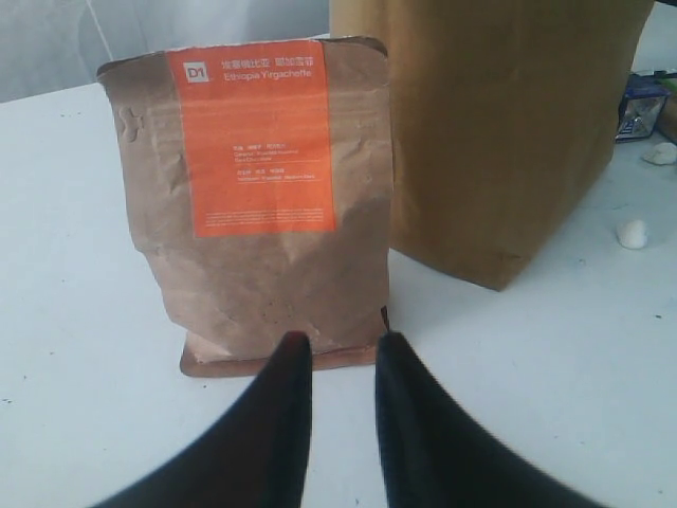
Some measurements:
- Is the upright brown pouch positioned less than 60mm from the arm's fingertips?
[A] Yes [B] No
- B
